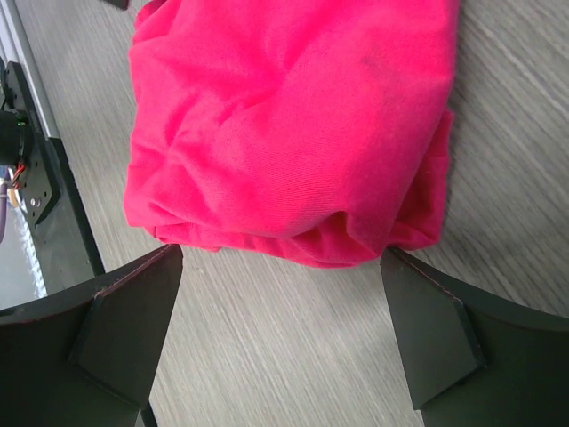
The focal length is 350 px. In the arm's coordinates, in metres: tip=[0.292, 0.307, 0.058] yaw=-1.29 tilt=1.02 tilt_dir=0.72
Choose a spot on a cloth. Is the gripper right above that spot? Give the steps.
Cloth: pixel (293, 120)
Spot straight below the gripper: (287, 253)
Gap right in the picture: about 0.012 m
Gap up in the picture: about 0.055 m
Picture right, in the arm's axes = (cos(yaw), sin(yaw)) = (cos(-1.29), sin(-1.29)) = (0.277, -0.961)
Picture up, in the arm's axes = (-sin(yaw), cos(yaw)) = (0.961, 0.277)
Move = gap right * picture right + gap up * picture up = 0.012 * (0.277, -0.961) + 0.055 * (0.961, 0.277) = (0.056, 0.004) m
New position = tip + move = (0.292, 0.307) + (0.056, 0.004) = (0.348, 0.311) m
Distance to move = sqrt(0.056^2 + 0.004^2) = 0.056 m
Lined up (within 0.02 m)? 0.056 >= 0.02, so no
